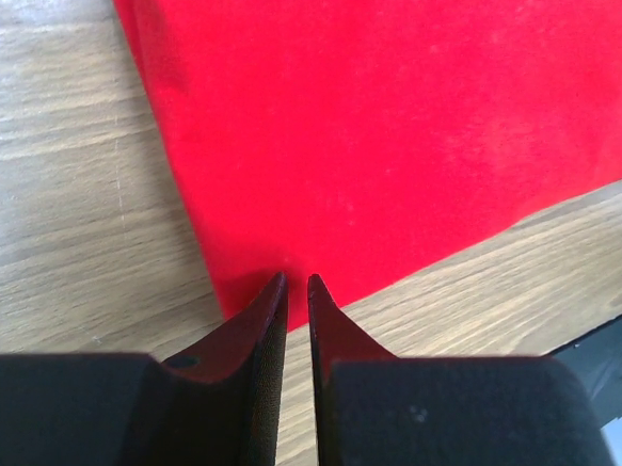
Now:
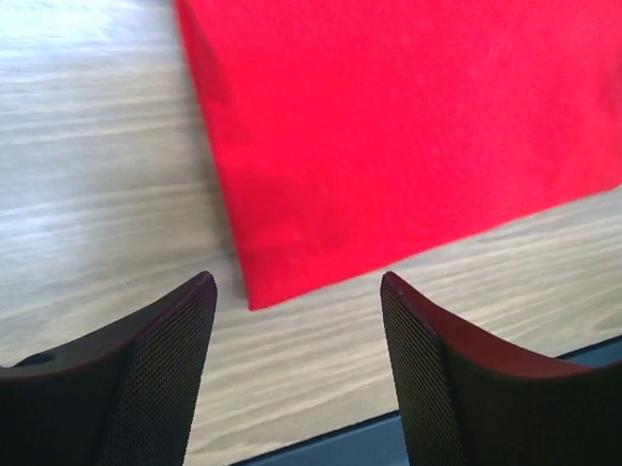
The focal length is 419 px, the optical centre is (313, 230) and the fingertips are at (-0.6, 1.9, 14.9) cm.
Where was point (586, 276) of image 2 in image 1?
[609, 252]
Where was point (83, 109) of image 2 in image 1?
[10, 120]
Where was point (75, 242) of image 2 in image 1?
[24, 300]
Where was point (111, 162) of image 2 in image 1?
[55, 191]
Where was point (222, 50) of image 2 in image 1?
[175, 10]
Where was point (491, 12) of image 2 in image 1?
out of view
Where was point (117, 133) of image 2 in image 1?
[56, 151]
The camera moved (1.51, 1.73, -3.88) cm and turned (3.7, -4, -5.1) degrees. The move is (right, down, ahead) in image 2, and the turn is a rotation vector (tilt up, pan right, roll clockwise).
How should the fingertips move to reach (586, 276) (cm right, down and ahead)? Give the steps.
In image 1: (609, 252)
Lens distortion: small
With the camera's turn undone = (609, 252) rotated by (-3.7, 4, 5.1) degrees = (653, 311)
Disparity in x = 653 - 586 = 67 px
Pixels from centre = 653 - 313 = 340 px
Depth = (focal length * move right - pixels from centre * move ahead) / disparity = (419 * 1.51 - 340 * (-3.88)) / 67 = (632.69 - (-1319.2)) / 67 = 1951.89 / 67 = 29.1 cm
Right of the camera ≈ 19.2 cm
Down from the camera ≈ 3.3 cm
From the fingertips = (right, down, depth) - fingertips = (19.2, 3.3, 29.1) - (-0.6, 1.9, 14.9) = (19.8, 1.4, 14.2) cm
Is that point where the fingertips would close? no
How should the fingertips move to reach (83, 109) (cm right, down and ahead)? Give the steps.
In image 1: (10, 120)
Lens distortion: small
With the camera's turn undone = (10, 120) rotated by (-3.7, 4, 5.1) degrees = (66, 129)
Disparity in y = 129 - 109 = 20 px
Pixels from centre = 129 - 230 = -101 px
Depth = (focal length * move down - pixels from centre * move ahead) / disparity = (419 * 1.73 - (-101) * (-3.88)) / 20 = (724.87 - 391.88) / 20 = 332.99 / 20 = 16.6 cm
Right of the camera = (x - centre x) * depth / focal length = (83 - 313) * 16.6 / 419 = -9.1 cm
Down from the camera = (y - centre y) * depth / focal length = (109 - 230) * 16.6 / 419 = -4.8 cm
From the fingertips = (right, down, depth) - fingertips = (-9.1, -4.8, 16.6) - (-0.6, 1.9, 14.9) = (-8.5, -6.7, 1.7) cm
Is that point where the fingertips would close? no
